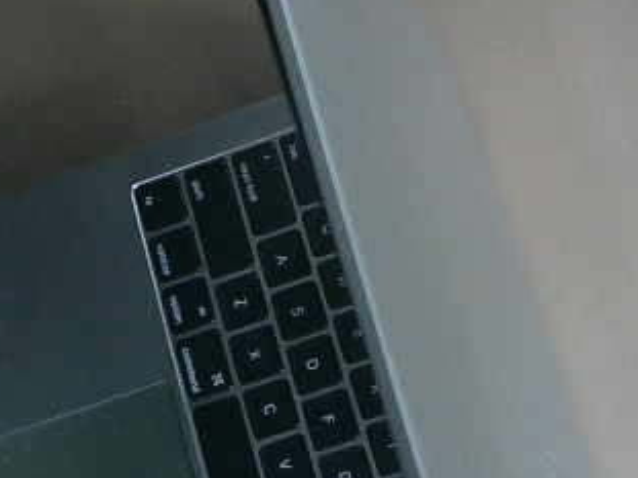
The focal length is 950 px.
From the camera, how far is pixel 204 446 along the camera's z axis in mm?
346

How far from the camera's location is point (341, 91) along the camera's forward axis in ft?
0.474

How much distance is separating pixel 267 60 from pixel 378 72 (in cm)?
18.2

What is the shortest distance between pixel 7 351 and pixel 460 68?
0.196 m

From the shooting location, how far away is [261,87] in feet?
1.177

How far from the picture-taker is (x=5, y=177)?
15.05 inches

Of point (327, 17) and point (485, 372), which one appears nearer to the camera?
point (327, 17)

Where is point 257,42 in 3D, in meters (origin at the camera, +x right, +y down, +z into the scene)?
(-0.023, -0.075, 0.361)

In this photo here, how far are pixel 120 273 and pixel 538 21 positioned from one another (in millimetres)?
178

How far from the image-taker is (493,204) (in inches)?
12.27

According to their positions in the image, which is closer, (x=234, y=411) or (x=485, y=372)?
(x=485, y=372)

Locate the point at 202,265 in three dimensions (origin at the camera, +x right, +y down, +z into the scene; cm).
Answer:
(-4.2, 0.9, 35.3)

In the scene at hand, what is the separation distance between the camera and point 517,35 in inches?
13.21

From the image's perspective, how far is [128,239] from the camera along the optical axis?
1.187 ft

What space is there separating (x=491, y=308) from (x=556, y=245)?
110 mm

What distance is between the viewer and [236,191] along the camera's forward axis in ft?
1.156

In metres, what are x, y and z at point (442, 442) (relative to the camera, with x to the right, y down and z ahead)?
(0.017, 0.028, 0.134)

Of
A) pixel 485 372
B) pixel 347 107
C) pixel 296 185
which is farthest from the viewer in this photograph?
pixel 296 185

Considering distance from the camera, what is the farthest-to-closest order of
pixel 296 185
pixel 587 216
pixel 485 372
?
pixel 296 185 > pixel 587 216 > pixel 485 372

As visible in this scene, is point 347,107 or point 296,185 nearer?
point 347,107

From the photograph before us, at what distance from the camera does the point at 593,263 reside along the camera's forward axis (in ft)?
1.057

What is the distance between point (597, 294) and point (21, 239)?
0.699 ft
